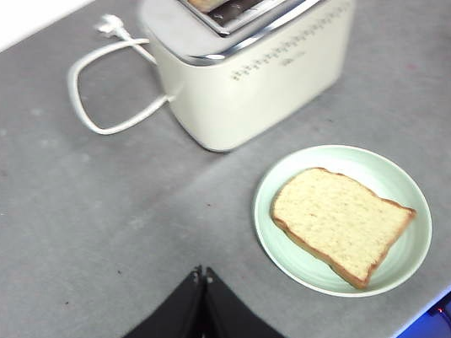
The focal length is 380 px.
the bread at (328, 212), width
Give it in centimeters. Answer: about 14.4 cm
